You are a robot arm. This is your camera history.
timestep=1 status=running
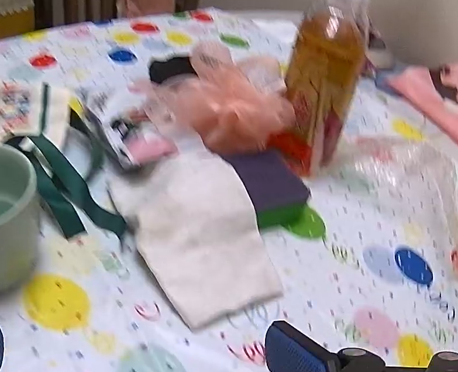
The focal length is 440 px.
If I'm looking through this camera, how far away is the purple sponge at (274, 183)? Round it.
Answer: about 37 centimeters
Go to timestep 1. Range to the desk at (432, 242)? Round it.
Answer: about 41 centimeters
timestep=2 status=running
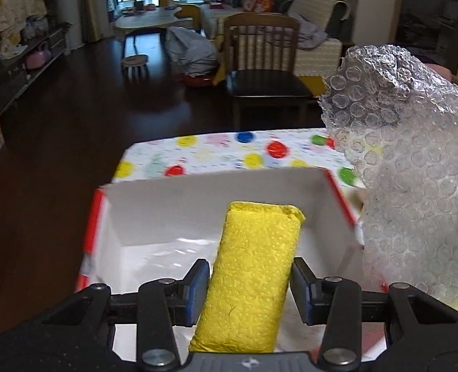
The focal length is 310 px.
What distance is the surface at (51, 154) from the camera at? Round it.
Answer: about 187 centimeters
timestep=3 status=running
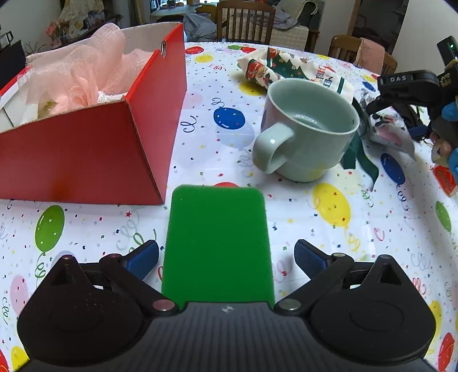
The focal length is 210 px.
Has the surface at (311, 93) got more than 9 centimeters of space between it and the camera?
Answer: yes
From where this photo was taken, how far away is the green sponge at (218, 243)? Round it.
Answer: about 13 centimeters
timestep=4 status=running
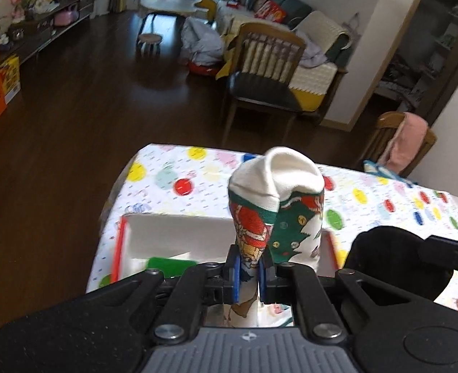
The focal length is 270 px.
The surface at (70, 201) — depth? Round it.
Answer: about 122 centimeters
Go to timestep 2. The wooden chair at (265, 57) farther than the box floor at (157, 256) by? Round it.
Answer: about 137 centimeters
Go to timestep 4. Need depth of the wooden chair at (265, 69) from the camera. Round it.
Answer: about 171 centimeters
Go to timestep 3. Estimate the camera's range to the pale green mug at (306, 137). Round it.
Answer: about 15 centimeters
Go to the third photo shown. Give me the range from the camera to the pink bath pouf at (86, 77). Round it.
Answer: about 14 centimeters
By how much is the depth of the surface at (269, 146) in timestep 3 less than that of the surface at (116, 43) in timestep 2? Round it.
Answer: 360 centimeters
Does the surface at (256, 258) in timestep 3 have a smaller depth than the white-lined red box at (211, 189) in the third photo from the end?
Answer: yes
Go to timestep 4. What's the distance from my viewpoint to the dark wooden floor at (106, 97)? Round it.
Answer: about 188 centimeters
